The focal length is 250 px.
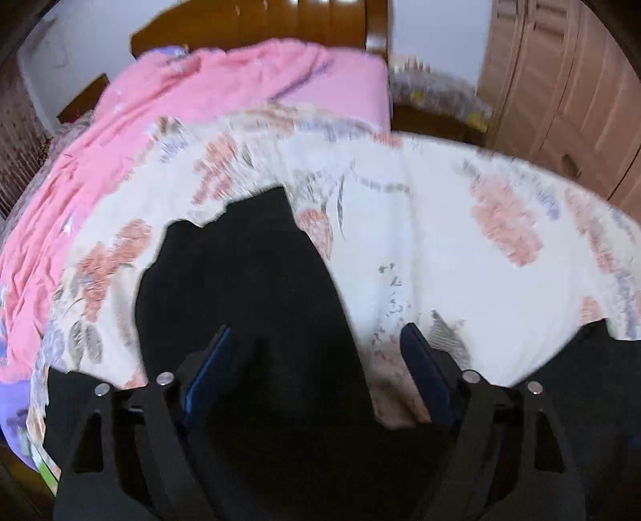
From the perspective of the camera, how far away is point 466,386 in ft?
0.220

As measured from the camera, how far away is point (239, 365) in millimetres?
139

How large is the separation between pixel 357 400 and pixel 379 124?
64.2 centimetres

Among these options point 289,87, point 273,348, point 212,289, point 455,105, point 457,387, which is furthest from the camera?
point 455,105

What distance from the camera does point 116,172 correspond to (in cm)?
37.3

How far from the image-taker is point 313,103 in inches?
22.46

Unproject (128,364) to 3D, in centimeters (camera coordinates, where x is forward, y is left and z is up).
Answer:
(15.4, 16.8, -8.9)

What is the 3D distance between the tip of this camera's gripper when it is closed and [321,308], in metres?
0.033

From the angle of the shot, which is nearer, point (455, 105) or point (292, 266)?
point (292, 266)

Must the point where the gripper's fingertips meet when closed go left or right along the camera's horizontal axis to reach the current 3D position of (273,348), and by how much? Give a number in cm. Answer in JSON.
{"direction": "left", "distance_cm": 2.9}

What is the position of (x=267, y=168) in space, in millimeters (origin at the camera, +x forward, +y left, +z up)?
(252, 58, 104)

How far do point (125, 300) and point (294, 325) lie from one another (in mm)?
183

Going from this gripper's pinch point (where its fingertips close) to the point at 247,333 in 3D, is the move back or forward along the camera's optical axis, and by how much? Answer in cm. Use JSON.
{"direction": "forward", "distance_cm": 2.3}

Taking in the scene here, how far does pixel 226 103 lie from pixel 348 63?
601mm

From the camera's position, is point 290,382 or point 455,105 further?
point 455,105

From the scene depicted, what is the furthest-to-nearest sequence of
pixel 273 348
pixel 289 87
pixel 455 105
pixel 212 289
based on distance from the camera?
pixel 455 105, pixel 289 87, pixel 212 289, pixel 273 348

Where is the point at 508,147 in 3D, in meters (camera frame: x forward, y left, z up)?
(0.798, -0.877, 0.537)

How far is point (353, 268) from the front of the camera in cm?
18.2

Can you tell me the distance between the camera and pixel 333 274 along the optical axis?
0.597 feet

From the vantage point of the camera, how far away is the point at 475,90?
0.960 metres

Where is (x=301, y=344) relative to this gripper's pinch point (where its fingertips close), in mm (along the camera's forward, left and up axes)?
(18, 11, -16)

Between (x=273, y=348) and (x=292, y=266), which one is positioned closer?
(x=273, y=348)

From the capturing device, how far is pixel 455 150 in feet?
0.802

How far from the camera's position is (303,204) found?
0.218 metres

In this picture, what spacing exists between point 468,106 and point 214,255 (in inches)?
50.41

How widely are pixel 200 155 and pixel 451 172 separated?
1.060 ft

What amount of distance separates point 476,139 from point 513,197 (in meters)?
1.276
